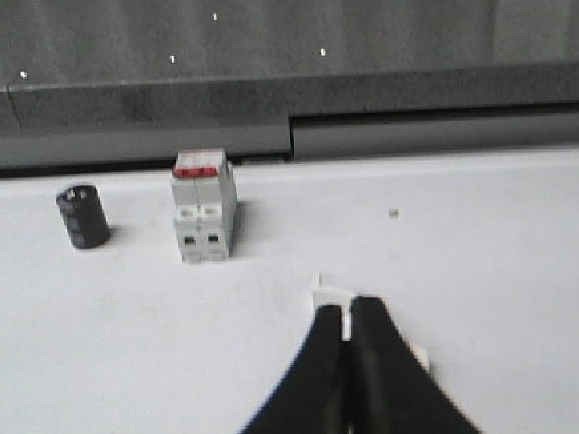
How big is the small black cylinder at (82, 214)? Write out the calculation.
Actual size ≈ 4.9 cm
Endpoints: (73, 186), (93, 247)
Size in pixels = √((93 − 73)² + (247 − 186)²) = 64 px
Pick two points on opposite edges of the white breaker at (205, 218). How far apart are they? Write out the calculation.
Actual size ≈ 8.1 cm
Endpoints: (201, 151), (208, 258)
Size in pixels = √((208 − 201)² + (258 − 151)²) = 107 px
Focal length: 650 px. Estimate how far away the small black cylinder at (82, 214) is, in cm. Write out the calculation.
Distance = focal length × actual size / size in pixels = 650 × 4.9 / 64 = 49.8 cm
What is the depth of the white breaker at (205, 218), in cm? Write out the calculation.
Distance = focal length × actual size / size in pixels = 650 × 8.1 / 107 = 49.2 cm
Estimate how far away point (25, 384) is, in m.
0.409
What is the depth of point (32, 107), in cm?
54.9
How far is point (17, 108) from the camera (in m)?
0.549
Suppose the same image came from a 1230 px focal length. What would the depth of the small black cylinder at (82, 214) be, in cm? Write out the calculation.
Distance = focal length × actual size / size in pixels = 1230 × 4.9 / 64 = 94.2 cm
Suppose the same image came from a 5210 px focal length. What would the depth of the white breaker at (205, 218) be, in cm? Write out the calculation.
Distance = focal length × actual size / size in pixels = 5210 × 8.1 / 107 = 394.4 cm
